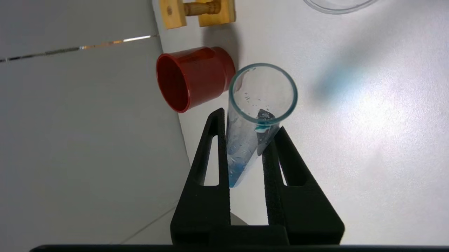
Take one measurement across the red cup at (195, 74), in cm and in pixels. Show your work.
Physical size ≈ 7.4 cm
Opposite edges: (191, 49), (201, 103)
Size in the image = √((201 − 191)² + (103 − 49)²) = 55 px
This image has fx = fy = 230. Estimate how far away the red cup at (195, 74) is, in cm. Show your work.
Distance from the camera = focal length × physical size ÷ size in the image = 230 × 7.4 ÷ 55 = 30.9 cm
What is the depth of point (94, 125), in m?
0.422
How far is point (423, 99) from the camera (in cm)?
18.5
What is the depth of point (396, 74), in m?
0.193
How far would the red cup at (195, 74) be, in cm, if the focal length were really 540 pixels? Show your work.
Distance from the camera = focal length × physical size ÷ size in the image = 540 × 7.4 ÷ 55 = 72.7 cm
